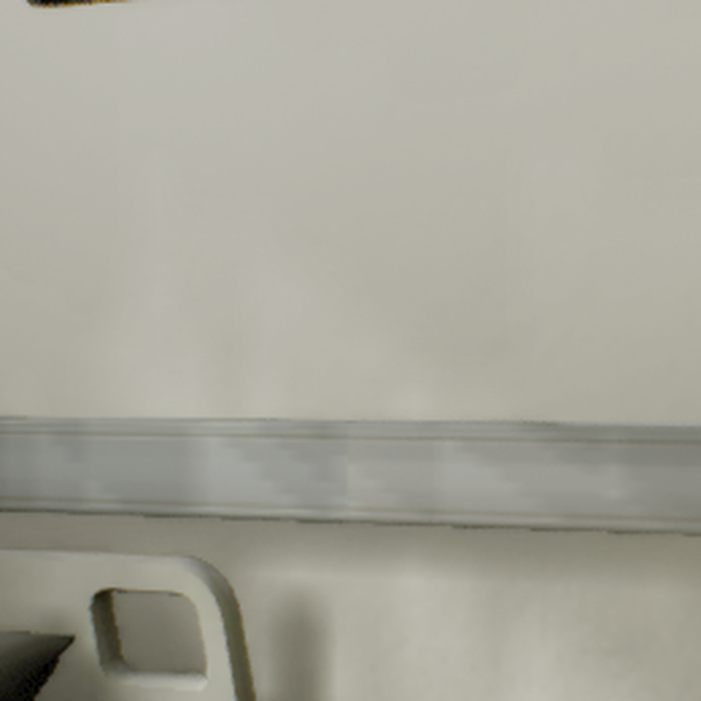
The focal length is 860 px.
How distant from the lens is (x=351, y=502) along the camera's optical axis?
85 cm

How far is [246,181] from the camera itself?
3.15ft

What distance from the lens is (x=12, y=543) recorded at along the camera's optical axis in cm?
105

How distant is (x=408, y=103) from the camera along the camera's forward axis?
0.90 metres

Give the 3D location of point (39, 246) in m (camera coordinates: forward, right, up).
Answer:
(1.05, -0.34, 0.11)

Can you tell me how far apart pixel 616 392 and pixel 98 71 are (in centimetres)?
67

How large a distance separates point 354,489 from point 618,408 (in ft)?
0.89

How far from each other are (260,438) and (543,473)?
288 mm

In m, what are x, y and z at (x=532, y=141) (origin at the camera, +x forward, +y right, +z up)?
(0.85, 0.19, 0.21)

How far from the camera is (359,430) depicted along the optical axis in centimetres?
85

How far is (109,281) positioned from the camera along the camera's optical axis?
40.0 inches

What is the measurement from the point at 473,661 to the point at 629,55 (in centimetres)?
62

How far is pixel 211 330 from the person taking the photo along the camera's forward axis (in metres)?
0.97

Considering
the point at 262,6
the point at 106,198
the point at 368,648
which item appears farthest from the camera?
the point at 106,198

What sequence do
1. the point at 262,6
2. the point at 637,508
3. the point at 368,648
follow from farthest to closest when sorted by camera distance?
the point at 262,6
the point at 368,648
the point at 637,508

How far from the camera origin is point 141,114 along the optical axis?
1007 millimetres

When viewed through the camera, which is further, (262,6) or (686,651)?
(262,6)

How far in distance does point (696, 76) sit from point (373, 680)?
686 mm

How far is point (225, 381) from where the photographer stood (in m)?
0.96

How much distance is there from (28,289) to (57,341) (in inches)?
2.7

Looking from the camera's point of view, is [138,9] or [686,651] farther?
[138,9]

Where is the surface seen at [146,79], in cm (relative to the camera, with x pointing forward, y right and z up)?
(101, -21, 29)
